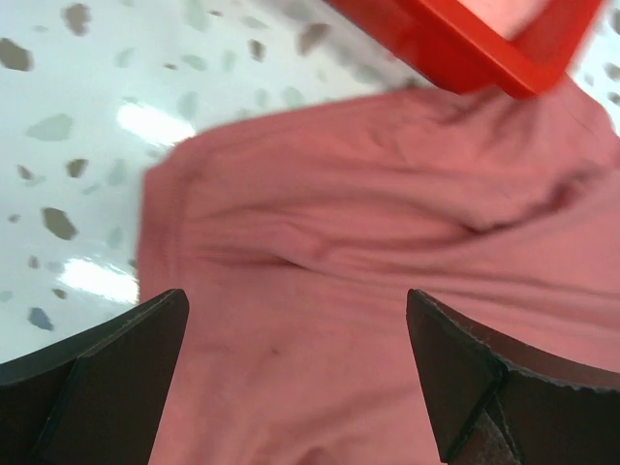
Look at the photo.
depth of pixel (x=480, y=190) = 276 mm
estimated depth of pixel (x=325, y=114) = 243 mm
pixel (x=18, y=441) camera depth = 64 mm
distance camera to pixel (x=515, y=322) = 295 mm
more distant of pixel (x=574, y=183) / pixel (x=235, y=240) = pixel (x=574, y=183)
